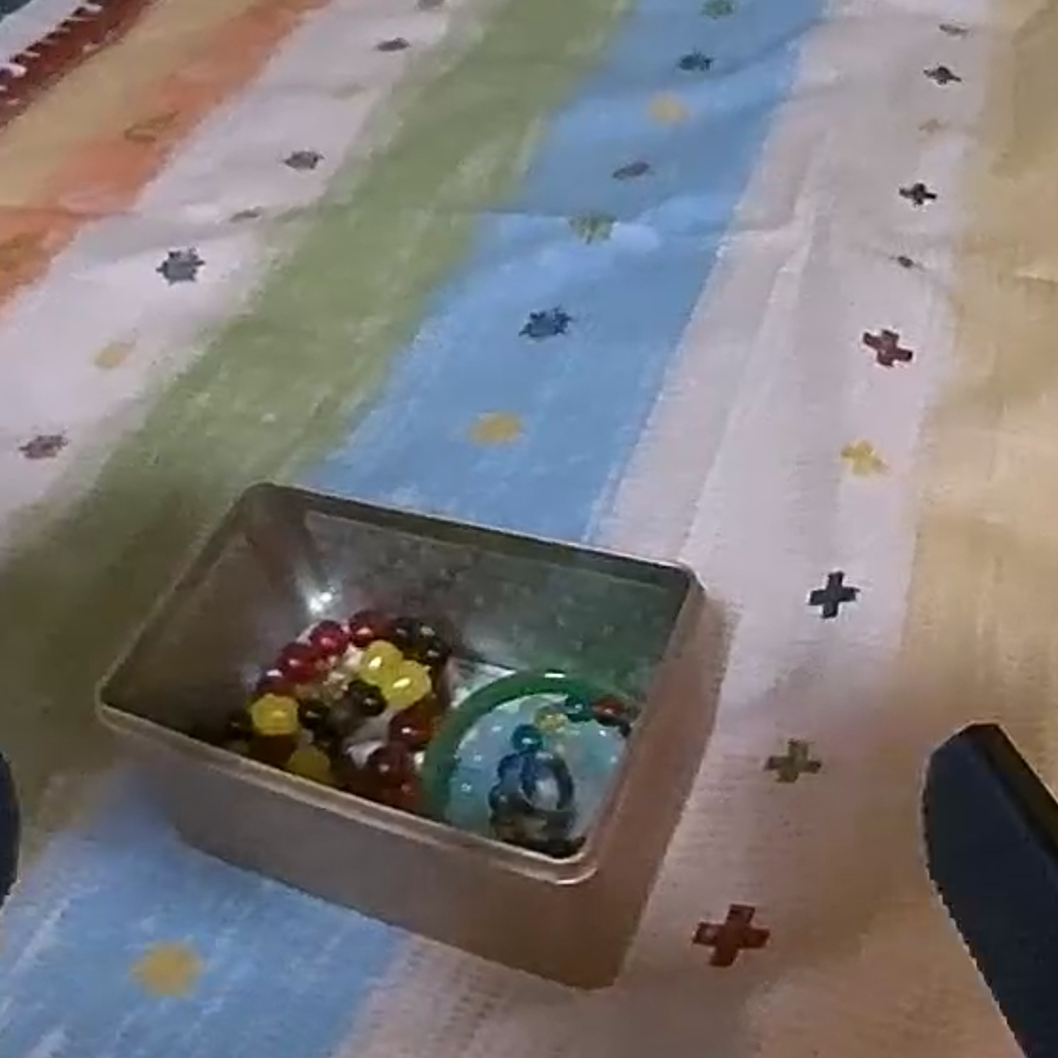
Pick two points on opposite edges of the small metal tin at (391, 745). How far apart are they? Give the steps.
True span: about 10.9 cm
Edge pixels: (338, 902), (468, 524)
Span in the image = sqrt((468 - 338)^2 + (902 - 524)^2) = 400 px
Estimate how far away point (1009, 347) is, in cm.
40.5
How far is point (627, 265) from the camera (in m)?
0.488
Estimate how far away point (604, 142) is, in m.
0.564
